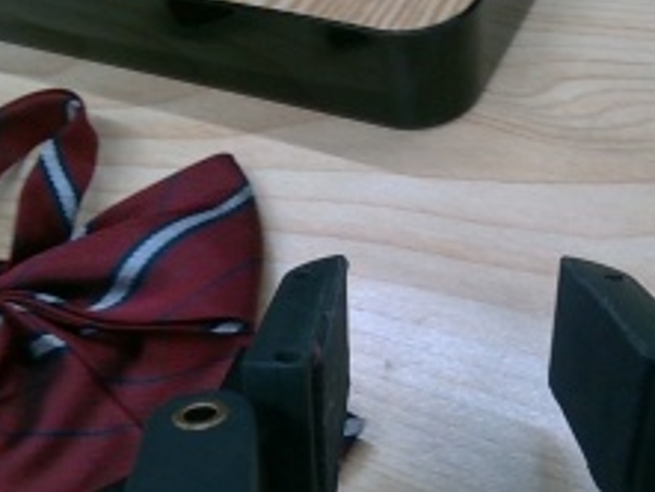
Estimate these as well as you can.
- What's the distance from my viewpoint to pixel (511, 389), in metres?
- Approximately 0.125 m.
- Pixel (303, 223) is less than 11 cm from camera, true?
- No.
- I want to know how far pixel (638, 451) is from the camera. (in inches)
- Approximately 2.7 in.
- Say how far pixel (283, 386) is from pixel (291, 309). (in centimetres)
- Approximately 1.5 cm.
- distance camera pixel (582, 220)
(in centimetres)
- Approximately 14.6 cm.
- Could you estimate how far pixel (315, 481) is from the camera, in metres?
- Approximately 0.074 m.
